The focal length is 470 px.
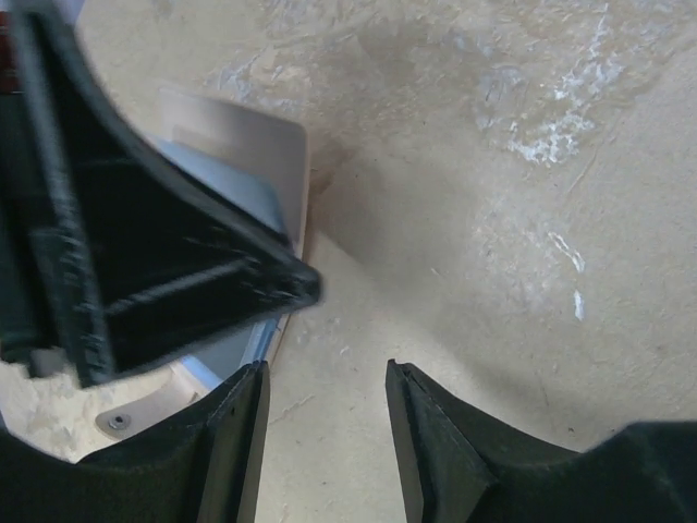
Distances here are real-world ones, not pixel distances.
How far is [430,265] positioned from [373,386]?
58mm

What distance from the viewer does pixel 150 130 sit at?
0.312m

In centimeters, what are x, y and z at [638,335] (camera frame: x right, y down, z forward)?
(9.3, 2.4, 15.3)

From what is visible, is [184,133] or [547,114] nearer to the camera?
[547,114]

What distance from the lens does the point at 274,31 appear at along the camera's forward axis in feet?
0.833

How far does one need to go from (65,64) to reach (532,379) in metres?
0.170

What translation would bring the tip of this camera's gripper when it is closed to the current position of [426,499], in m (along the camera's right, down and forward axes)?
(0.022, 0.009, -0.053)

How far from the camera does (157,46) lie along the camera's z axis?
316mm

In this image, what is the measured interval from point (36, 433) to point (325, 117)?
1.152ft

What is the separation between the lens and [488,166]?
7.25 inches

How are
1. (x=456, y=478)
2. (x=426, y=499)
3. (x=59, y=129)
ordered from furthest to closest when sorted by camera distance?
(x=59, y=129), (x=426, y=499), (x=456, y=478)

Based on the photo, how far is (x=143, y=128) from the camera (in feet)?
1.045

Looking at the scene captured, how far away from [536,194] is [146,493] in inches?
6.28

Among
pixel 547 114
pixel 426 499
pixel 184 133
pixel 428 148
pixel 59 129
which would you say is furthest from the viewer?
pixel 184 133

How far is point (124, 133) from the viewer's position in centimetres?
12.4

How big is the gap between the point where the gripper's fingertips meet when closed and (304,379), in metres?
0.083

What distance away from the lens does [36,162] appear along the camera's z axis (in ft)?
0.386

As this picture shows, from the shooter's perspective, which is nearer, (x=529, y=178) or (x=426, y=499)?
(x=426, y=499)

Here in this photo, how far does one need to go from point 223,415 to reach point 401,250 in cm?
12.4

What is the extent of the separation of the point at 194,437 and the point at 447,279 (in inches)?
5.08

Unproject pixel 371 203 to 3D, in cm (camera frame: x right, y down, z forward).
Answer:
(1.0, -2.6, 21.2)

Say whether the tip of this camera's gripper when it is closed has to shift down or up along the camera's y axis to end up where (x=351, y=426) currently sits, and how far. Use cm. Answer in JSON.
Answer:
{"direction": "down", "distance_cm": 3.6}

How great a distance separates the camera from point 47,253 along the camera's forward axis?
0.402ft

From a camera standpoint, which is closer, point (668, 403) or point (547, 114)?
point (668, 403)

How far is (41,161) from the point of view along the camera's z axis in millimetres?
117

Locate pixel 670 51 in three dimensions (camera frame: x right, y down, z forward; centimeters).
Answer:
(10.3, -6.7, 15.4)

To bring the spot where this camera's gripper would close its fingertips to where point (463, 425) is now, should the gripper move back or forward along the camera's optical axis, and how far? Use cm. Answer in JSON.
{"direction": "back", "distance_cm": 5.7}
